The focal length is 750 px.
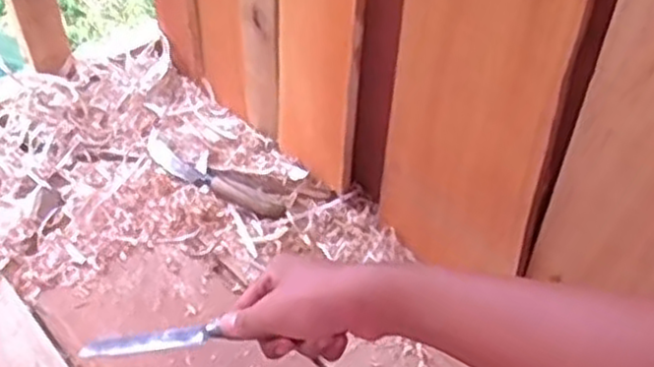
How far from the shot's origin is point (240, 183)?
2.787 feet

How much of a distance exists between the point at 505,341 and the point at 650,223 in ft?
0.495

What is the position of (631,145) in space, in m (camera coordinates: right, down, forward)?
(0.211, -0.027, 0.523)

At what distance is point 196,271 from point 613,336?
0.460 metres

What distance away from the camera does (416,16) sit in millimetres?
634

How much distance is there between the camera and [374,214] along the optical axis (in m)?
0.827

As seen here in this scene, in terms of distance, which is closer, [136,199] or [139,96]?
[136,199]

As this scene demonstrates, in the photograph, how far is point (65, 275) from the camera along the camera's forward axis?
2.553 feet

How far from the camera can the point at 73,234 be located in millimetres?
813

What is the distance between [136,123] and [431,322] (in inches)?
21.62

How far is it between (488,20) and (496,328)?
0.233m

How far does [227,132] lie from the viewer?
0.935 m

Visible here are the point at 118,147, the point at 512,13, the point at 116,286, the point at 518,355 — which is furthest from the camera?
the point at 118,147

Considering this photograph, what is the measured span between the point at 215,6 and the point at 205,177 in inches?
7.94

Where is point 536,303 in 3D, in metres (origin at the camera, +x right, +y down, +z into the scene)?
(0.130, 0.075, 0.469)

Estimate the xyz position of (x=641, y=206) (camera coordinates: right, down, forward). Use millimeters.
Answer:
(225, 16, 539)

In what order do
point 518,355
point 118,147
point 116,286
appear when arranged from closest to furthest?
point 518,355 → point 116,286 → point 118,147

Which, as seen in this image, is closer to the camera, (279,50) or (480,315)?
(480,315)

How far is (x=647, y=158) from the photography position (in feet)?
1.703

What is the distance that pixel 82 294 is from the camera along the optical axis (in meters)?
0.764

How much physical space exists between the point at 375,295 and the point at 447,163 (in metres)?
0.211

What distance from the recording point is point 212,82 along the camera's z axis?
975 mm

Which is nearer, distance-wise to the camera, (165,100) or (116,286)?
(116,286)
